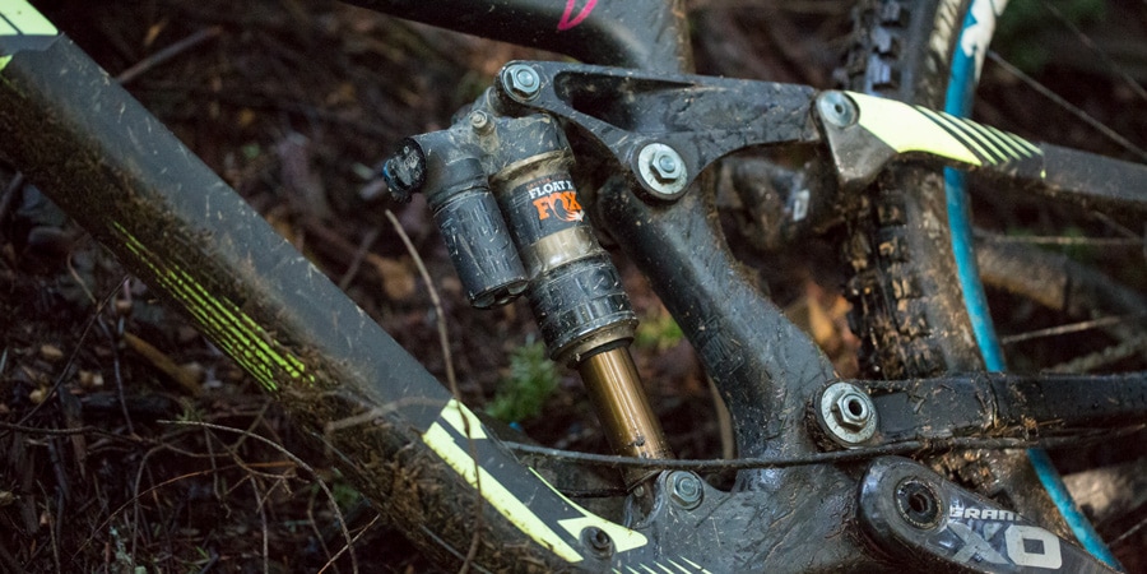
distance camera the fox float rear shock at (x=533, y=253)
(in centimetres) Leave out the unit. Answer: 59.5
how long is the shock air can at (x=560, y=248)
(in centimetres) Leave out the unit. Answer: 11.9
Compared to 7 cm, is the shock air can at (x=560, y=248) wider? Answer: no
How much jaw opening does the gold shock shaft require? (in centimetres) Leave out the unit. Answer: 2.5
At what distance from the camera does the gold shock shaft appear? (in centimetres) Leave out the unit. Answer: 60.2
